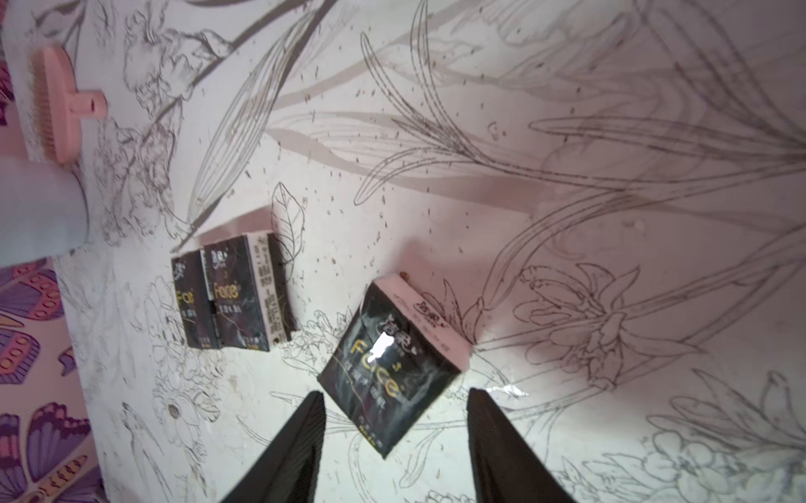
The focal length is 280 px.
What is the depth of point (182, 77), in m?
0.205
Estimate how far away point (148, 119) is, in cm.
23.8
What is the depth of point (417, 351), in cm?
10.7
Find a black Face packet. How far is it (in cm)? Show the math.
Location: (401, 353)
Opposite edges: (342, 409), (434, 310)
Size in pixels = √((434 - 342)² + (409 - 310)²) = 135 px
Actual size ≈ 5.8 cm
Distance from the camera = focal length · actual size / size in pixels = 280 · 5.8 / 135 = 12.0 cm
